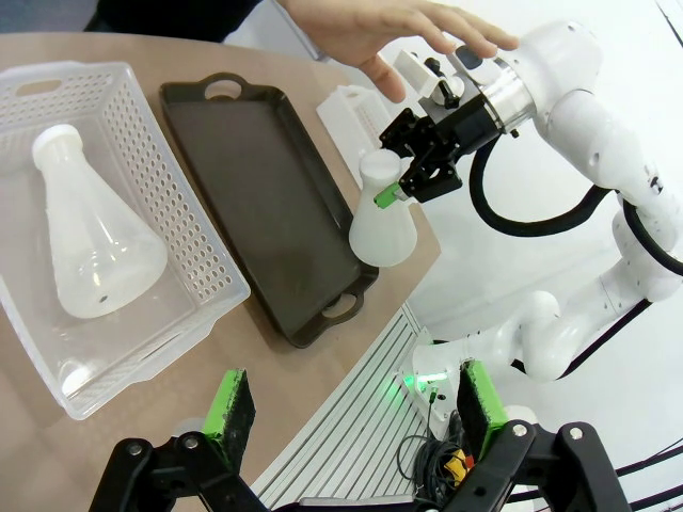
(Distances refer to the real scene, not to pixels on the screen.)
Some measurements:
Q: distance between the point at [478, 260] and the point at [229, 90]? 1.431 m
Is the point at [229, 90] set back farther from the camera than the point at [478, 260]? nope
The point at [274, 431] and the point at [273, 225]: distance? 0.281 m
